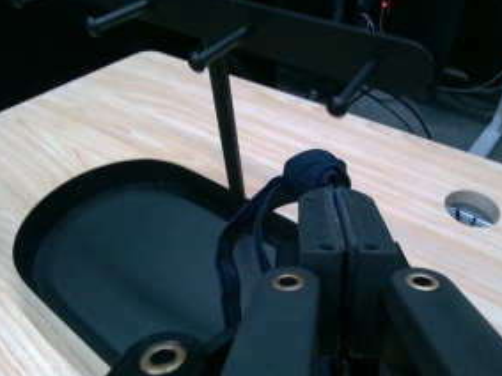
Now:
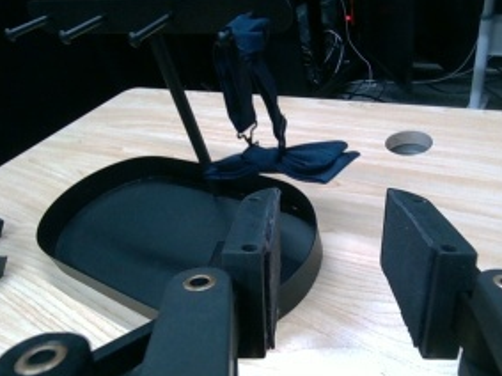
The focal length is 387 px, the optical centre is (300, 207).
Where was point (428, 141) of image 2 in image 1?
[493, 209]
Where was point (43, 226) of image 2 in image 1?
[25, 228]
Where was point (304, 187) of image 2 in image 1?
hidden
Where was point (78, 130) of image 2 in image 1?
[81, 92]
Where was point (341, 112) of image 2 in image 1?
[393, 145]
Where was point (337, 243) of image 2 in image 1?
hidden
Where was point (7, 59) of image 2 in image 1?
out of view
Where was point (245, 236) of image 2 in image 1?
on the gripper
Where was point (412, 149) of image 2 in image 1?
[473, 216]
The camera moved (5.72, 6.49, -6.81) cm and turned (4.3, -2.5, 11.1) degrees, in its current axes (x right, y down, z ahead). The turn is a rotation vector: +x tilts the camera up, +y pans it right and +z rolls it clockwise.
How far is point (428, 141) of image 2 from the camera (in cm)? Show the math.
In image 1: (493, 209)
Lens distortion: small
Without the rotation = (493, 209) rotated by (-4.3, 2.5, -11.1) degrees = (514, 199)
Parallax in x = 514 - 428 = 86 px
Pixels from centre = 514 - 300 = 214 px
Depth = (focal length × move right - pixels from centre × move ahead) / parallax = (387 × 5.72 - 214 × (-6.81)) / 86 = (2213.64 - (-1457.34)) / 86 = 3670.98 / 86 = 42.7 cm
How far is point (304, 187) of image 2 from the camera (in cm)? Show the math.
In image 1: hidden, so can't triangulate
Depth by eye ≈ 39.2 cm
